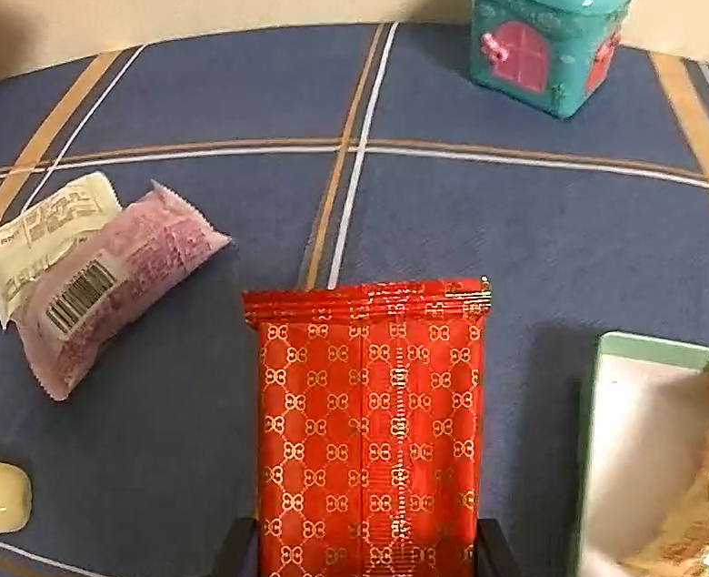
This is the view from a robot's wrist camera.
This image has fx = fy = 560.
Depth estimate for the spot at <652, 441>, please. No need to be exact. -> ~19 centimetres
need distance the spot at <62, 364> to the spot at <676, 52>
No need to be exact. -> ~45 centimetres
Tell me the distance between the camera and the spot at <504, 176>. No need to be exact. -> ~27 centimetres
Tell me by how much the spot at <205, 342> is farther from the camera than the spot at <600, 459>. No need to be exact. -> ~5 centimetres
